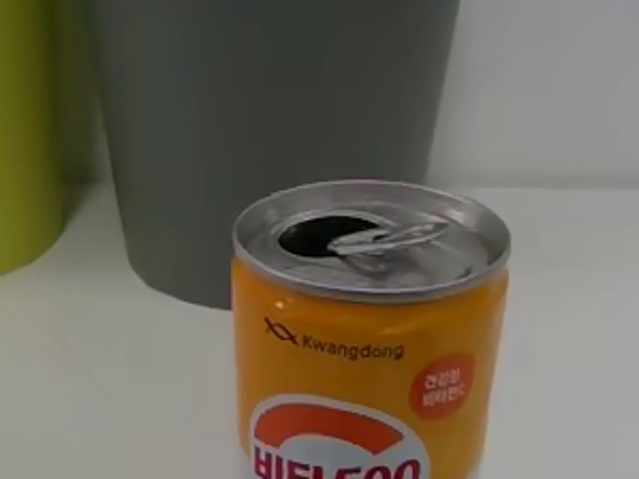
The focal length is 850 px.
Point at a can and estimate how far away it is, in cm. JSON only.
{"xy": [366, 356], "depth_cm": 14.2}
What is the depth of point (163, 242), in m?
0.408
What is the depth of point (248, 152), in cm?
36.6
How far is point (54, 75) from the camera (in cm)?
45.2
